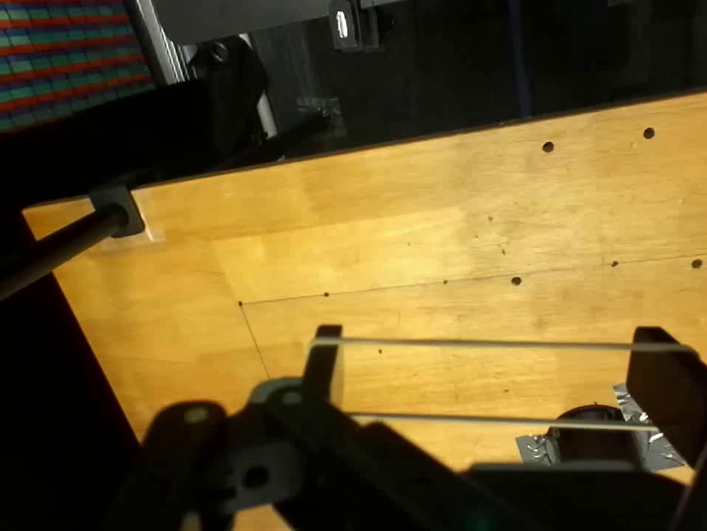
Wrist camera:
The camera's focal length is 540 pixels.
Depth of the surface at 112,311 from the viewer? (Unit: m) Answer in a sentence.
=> Looking through the camera, the surface at 112,311 is about 0.664 metres away.
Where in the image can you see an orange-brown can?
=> This image doesn't seem to have an orange-brown can in it.
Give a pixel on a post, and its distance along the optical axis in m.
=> 67,245, 0.528 metres
